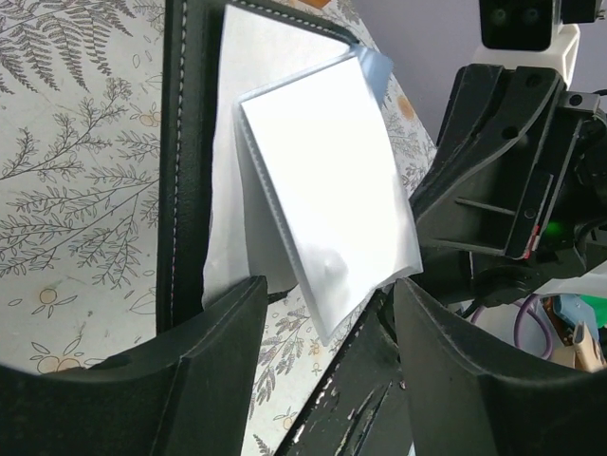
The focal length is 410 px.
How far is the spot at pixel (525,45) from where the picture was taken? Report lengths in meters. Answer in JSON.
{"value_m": 0.214}
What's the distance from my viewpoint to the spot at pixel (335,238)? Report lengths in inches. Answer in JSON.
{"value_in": 5.6}
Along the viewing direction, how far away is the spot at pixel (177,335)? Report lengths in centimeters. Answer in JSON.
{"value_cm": 9.2}
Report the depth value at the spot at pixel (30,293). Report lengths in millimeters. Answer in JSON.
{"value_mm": 230}
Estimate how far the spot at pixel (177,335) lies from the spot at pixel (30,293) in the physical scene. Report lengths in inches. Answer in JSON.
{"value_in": 7.2}
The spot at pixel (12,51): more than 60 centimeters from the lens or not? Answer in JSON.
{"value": false}
